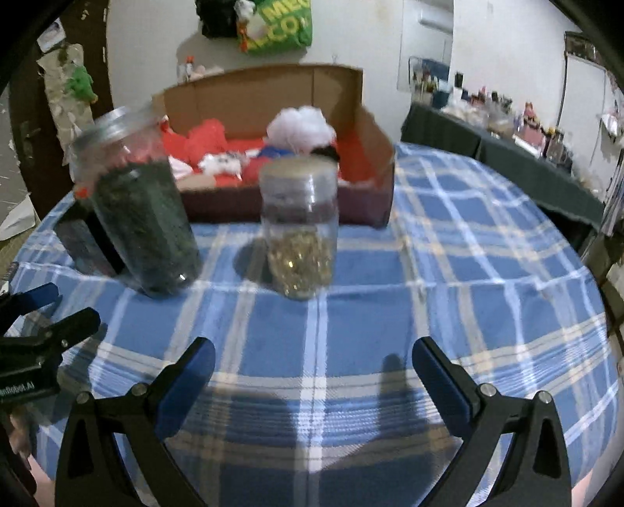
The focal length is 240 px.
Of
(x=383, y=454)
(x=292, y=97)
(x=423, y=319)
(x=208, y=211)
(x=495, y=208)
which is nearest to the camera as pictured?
(x=383, y=454)

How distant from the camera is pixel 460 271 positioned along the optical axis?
166 millimetres

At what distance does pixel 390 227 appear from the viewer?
0.650ft

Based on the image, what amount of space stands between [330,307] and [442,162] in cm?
33.9

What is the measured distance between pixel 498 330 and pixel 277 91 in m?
0.420

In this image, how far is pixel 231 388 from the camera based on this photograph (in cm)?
10.9

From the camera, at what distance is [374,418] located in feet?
0.323

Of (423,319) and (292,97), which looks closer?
(423,319)

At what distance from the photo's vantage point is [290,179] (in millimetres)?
101

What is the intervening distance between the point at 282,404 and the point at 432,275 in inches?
5.22

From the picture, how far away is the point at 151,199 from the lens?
0.105 metres

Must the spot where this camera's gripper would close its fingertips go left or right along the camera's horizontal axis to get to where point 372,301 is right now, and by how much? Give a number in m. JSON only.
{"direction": "right", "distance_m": 0.036}

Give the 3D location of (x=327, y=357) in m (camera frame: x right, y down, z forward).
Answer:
(0.008, 0.046, 0.123)

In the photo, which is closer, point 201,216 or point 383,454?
point 383,454

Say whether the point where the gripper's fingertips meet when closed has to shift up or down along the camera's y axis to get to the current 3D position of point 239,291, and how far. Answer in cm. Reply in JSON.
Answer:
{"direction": "up", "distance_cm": 2.3}

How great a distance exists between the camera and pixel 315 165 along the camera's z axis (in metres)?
0.112

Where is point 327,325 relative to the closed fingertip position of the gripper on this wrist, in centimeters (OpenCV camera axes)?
(0.7, -0.5, 0.7)

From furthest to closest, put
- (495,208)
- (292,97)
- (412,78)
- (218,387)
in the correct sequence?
(412,78)
(292,97)
(495,208)
(218,387)

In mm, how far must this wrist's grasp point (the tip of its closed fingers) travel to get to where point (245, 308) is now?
47

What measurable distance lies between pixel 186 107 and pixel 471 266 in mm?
486

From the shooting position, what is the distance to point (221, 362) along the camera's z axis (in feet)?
0.389

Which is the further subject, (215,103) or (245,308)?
(215,103)

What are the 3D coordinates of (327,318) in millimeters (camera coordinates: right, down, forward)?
(9, 28, 139)

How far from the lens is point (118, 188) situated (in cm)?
8.7

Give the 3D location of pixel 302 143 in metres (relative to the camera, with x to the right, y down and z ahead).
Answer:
(-0.012, -0.161, 0.272)

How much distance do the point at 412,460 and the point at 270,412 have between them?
0.075 metres

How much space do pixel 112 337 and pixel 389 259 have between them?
21.3 centimetres
